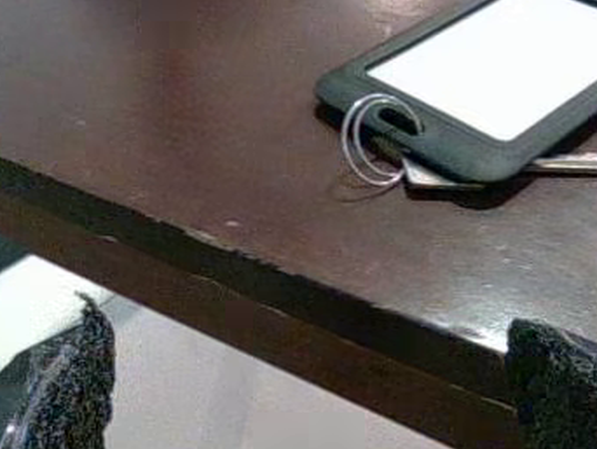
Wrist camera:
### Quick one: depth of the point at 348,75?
The camera is 0.194 metres from the point at 348,75.

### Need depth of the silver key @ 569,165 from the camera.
Around 0.171 metres.

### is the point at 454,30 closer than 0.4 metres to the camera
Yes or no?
Yes.

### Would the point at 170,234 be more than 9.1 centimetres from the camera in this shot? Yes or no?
Yes.

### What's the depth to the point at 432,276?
It's roughly 0.150 metres from the lens.

